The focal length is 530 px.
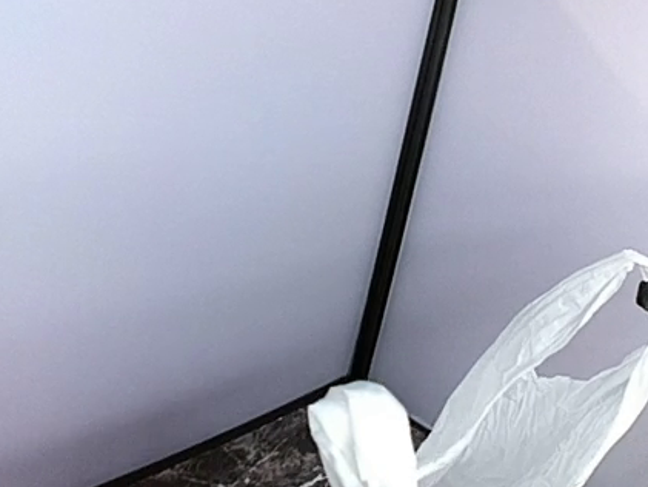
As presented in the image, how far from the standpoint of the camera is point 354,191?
0.89 m

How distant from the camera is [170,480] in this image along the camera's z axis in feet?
2.33

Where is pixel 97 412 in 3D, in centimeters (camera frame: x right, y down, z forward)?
(-31.1, 22.6, 65.2)

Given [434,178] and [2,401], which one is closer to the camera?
[2,401]

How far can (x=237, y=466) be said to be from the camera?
2.514 ft

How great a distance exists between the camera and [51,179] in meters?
0.51

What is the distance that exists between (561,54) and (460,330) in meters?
0.51

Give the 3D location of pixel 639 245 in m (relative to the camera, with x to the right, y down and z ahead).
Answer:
(0.465, 0.003, 0.684)

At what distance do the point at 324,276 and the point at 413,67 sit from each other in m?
0.40

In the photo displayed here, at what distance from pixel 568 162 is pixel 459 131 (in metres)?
0.21

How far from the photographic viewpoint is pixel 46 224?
0.52 m

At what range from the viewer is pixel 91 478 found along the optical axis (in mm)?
676

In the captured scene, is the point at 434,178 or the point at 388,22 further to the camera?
the point at 434,178

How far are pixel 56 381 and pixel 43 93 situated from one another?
1.136 feet

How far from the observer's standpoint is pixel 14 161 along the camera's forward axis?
47.0 centimetres

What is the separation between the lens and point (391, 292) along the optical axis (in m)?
1.03

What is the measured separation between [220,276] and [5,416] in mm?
355

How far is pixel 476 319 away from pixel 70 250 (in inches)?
26.39

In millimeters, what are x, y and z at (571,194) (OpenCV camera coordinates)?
(381, -76, 751)

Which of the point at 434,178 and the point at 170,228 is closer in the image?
the point at 170,228

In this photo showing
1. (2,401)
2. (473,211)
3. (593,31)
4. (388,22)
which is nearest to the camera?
(2,401)

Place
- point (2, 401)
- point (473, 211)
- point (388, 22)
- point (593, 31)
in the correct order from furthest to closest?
1. point (473, 211)
2. point (388, 22)
3. point (593, 31)
4. point (2, 401)

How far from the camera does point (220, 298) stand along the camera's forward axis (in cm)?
75.5
